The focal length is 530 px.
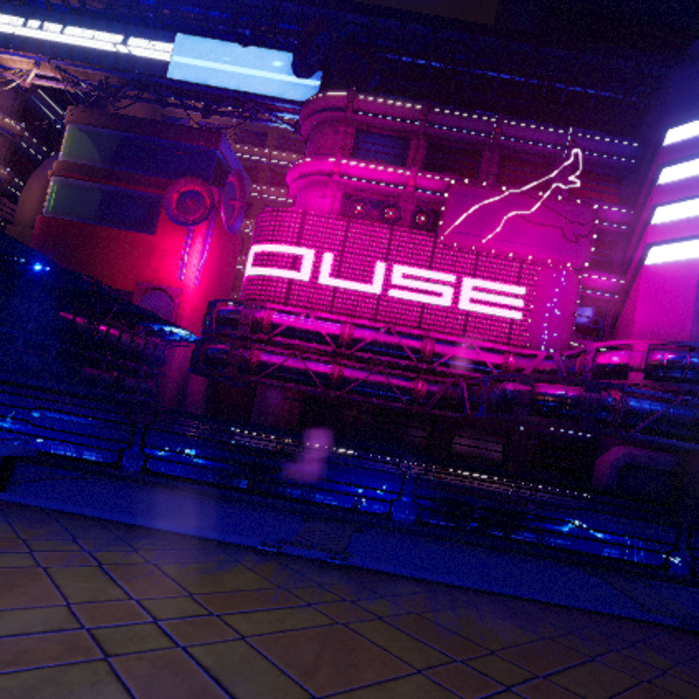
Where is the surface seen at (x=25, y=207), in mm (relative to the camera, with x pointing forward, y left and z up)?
(53965, 29800, 12888)

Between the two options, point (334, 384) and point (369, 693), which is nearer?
point (369, 693)

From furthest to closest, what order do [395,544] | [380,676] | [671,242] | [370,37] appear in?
[370,37] → [671,242] → [395,544] → [380,676]

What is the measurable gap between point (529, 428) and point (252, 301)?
1908cm

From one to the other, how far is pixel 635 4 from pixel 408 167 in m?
46.2

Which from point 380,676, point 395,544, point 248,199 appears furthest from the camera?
point 248,199

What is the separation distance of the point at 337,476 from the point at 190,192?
105 ft

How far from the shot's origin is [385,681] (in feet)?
10.6

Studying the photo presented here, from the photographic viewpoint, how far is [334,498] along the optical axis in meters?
21.9

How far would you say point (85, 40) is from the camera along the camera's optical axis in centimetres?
4766

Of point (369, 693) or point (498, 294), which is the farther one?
point (498, 294)

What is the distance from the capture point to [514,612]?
518 cm

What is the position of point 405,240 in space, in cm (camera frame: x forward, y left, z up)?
(3448, -376, 686)

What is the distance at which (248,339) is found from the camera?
115ft

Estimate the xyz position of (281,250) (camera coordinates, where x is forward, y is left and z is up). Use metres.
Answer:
(35.27, 4.15, 6.20)

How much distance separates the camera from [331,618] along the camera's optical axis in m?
4.22

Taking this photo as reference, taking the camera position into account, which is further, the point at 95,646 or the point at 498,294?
the point at 498,294

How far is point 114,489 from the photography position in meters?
9.03

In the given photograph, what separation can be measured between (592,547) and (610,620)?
18.0 metres

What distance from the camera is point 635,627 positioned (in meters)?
5.30

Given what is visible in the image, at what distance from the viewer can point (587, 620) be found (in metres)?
5.28

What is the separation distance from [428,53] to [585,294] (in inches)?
939

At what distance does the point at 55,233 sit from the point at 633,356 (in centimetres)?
4485
